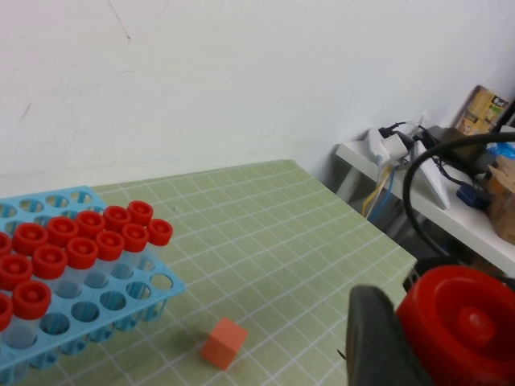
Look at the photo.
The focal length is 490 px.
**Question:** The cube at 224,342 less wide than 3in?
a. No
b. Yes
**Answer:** b

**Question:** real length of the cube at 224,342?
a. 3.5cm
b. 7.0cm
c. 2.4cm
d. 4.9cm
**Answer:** d

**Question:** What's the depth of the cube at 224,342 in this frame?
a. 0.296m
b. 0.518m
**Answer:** b

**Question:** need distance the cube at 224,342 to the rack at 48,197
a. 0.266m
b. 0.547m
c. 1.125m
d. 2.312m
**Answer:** a

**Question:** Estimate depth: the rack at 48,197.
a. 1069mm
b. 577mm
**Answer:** b

